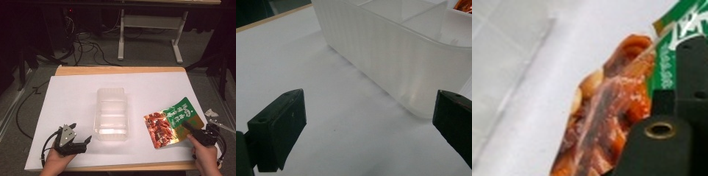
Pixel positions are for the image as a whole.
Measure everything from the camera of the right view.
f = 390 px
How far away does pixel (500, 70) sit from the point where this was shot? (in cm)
33.0 centimetres

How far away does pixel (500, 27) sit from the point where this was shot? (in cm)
33.0 centimetres

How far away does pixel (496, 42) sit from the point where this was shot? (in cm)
32.9 centimetres

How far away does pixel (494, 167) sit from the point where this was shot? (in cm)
29.1 centimetres

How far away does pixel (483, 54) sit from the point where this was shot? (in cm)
32.0 centimetres

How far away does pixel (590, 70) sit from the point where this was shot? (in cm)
27.8 centimetres

